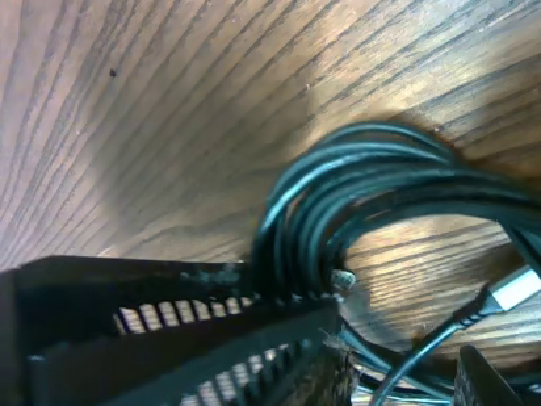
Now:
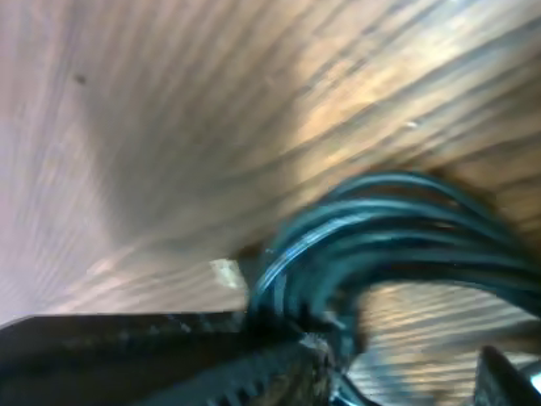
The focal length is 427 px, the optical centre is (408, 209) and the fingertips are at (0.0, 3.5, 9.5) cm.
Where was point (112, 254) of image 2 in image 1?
[124, 241]
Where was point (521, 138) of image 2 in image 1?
[531, 144]
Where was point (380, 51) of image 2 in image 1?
[414, 68]
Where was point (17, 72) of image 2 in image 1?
[44, 65]
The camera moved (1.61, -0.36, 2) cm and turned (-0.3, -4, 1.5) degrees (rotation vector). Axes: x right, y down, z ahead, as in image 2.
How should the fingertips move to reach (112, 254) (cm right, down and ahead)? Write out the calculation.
Same point in image 1: (124, 241)
Lens distortion: small
With the camera's turn undone = (124, 241) rotated by (0.3, 4, -1.5) degrees = (166, 244)
Shift in x = 166 − 112 = 54 px
Pixels from centre = 166 − 408 = -242 px
Depth = (focal length × move right − pixels from centre × move ahead) ÷ shift = (427 × 1.61 − (-242) × 2) ÷ 54 = (687.47 − (-484)) ÷ 54 = 1171.47 ÷ 54 = 21.7 cm
Right of the camera ≈ -15.2 cm
Down from the camera ≈ 2.3 cm
From the fingertips = (right, down, depth) − fingertips = (-15.2, 2.3, 21.7) − (0.0, 3.5, 9.5) = (-15.2, -1.2, 12.2) cm
Is that point where the fingertips would close? no
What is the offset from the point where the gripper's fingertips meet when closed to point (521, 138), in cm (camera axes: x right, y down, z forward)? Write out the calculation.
Same point in image 1: (531, 144)
Lens distortion: small
With the camera's turn undone = (531, 144) rotated by (0.3, 4, -1.5) degrees = (562, 137)
Shift in x = 562 − 521 = 41 px
Pixels from centre = 562 − 408 = 154 px
Depth = (focal length × move right − pixels from centre × move ahead) ÷ shift = (427 × 1.61 − 154 × 2) ÷ 41 = (687.47 − 308) ÷ 41 = 379.47 ÷ 41 = 9.3 cm
Right of the camera = (x − centre x) × depth ÷ focal length = (521 − 408) × 9.3 ÷ 427 = 2.5 cm
Down from the camera = (y − centre y) × depth ÷ focal length = (138 − 209) × 9.3 ÷ 427 = -1.5 cm
From the fingertips = (right, down, depth) − fingertips = (2.5, -1.5, 9.3) − (0.0, 3.5, 9.5) = (2.5, -5.0, -0.2) cm
Is that point where the fingertips would close? no
